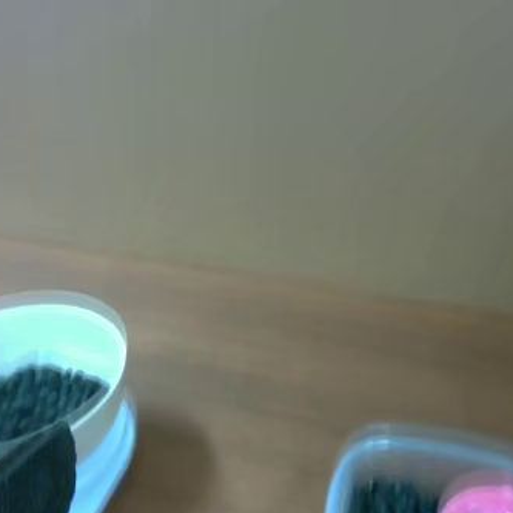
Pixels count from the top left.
Operator: How far forward of the tool tip is the white bowl located at x=57, y=328, along the tool axis?
Robot: 0.306 m
Operator: Moving forward 0.13 m along where it's aimed, does the hand stay short of the scale located at x=102, y=469? (yes/no)
Robot: Yes
Operator: Given the wrist camera frame, should the end effector be moved up or down to point directly at the scale located at x=102, y=469?
Robot: Down
Operator: What's the horizontal offset of the scale located at x=102, y=469 from the tool tip in this view?
Robot: 0.167 m left
Operator: How far should the hand move laterally to line up with the white bowl located at x=57, y=328?
Robot: 0.232 m left
